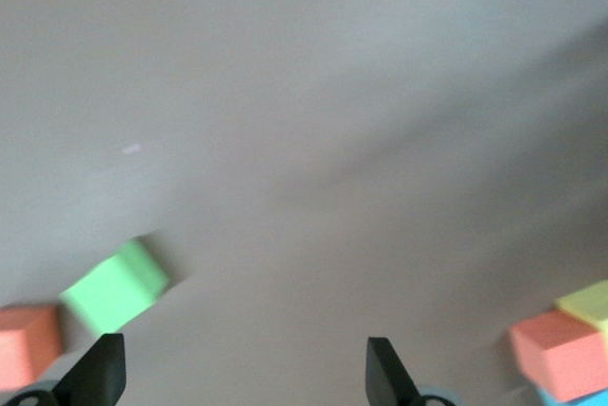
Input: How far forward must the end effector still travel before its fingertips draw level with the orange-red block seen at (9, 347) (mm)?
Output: 218 millimeters.
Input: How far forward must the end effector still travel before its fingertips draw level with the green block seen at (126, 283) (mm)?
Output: 216 millimeters.
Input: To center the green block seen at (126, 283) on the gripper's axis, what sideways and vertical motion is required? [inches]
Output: Aligning the claw with the green block seen at (126, 283) in the gripper's frame takes 5.0 inches left and 1.3 inches down.
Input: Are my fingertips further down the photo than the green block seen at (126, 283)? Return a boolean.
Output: True.
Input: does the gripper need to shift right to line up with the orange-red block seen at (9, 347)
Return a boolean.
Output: False
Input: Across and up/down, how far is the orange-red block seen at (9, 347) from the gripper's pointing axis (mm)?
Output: To center the orange-red block seen at (9, 347) on the tool axis, the gripper moves 243 millimeters left and 96 millimeters down.
